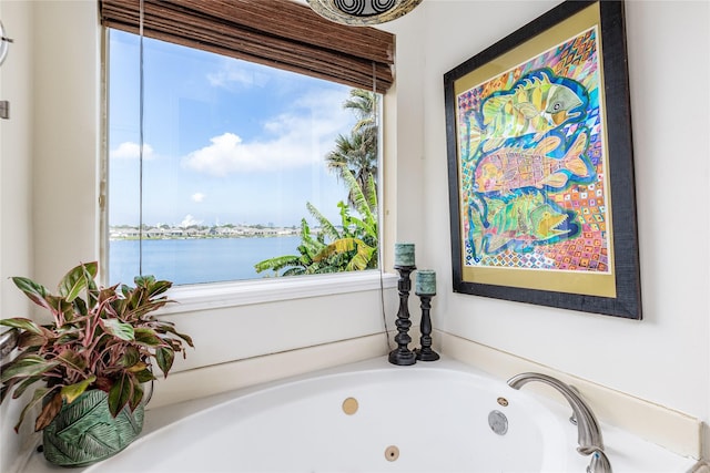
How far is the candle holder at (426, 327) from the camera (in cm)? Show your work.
Edges: (421, 295), (428, 361)
Physical span ~ 31.2 cm
Span in pixels = sqrt((428 - 421)**2 + (361 - 295)**2) = 66 px
Focal length ~ 360 px
Distance = focal length * physical span / span in pixels = 360 * 31.2 / 66 = 170.2 cm
